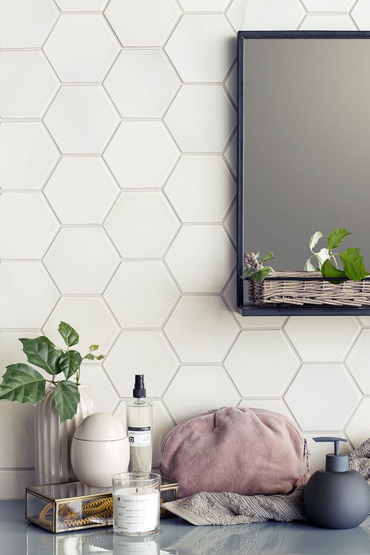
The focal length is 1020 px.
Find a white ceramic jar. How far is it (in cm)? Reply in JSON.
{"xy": [100, 450], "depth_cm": 152.3}
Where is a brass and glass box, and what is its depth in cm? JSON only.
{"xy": [78, 504], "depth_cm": 148.3}
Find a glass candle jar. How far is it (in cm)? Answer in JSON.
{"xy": [136, 503], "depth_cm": 143.8}
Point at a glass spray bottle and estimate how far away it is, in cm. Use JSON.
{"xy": [139, 428], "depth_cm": 156.7}
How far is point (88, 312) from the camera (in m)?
1.677
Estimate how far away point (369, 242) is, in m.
1.676
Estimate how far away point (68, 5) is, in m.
1.671
